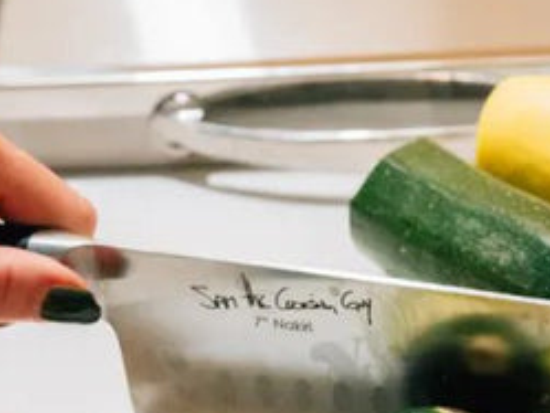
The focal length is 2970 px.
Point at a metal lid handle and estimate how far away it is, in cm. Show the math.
Pixel: (321, 144)
Edges: (157, 131), (480, 104)
Apparent size = √((480 − 157)² + (131 − 104)²) = 324 px
True size ≈ 11.0 cm
Distance from the camera = focal length × true size ÷ apparent size = 2970 × 11.0 ÷ 324 = 100.8 cm
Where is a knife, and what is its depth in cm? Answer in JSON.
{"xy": [387, 352], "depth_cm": 83.2}
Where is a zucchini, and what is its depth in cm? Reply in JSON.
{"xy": [489, 235], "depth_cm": 88.4}
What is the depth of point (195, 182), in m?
1.021
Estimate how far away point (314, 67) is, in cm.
101.4
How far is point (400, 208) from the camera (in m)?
0.912
